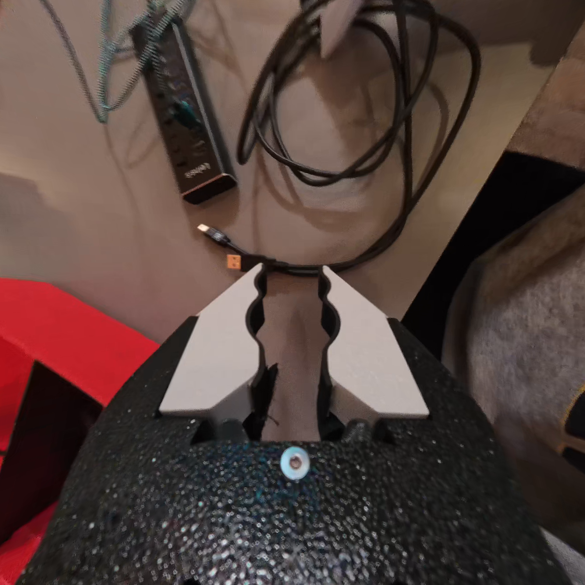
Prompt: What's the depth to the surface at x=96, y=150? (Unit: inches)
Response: Around 10.6 in.

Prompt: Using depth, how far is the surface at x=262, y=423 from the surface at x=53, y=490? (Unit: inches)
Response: Roughly 8.7 in.

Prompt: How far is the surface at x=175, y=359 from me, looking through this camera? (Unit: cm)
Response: It's roughly 7.7 cm from the lens.

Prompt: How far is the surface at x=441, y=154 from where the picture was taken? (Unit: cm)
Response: The surface at x=441, y=154 sits about 18.6 cm away.

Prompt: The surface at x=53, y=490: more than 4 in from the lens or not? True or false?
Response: true

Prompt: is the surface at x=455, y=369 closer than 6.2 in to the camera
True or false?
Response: false

